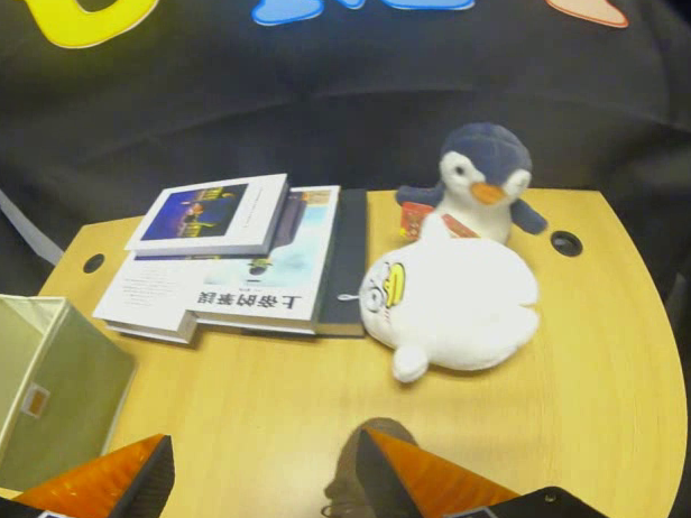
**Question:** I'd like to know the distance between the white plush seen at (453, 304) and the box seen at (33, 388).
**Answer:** approximately 438 mm

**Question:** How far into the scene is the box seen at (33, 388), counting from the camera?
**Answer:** approximately 253 mm

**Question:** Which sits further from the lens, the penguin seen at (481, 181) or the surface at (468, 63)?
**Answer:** the surface at (468, 63)

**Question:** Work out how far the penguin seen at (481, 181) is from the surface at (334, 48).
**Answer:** approximately 374 mm

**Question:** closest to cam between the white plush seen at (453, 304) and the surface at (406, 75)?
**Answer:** the white plush seen at (453, 304)

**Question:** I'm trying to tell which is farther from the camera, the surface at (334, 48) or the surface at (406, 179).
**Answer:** the surface at (406, 179)

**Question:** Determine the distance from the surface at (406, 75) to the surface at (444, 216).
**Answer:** approximately 329 mm

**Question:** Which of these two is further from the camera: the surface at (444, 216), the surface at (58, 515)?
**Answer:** the surface at (444, 216)

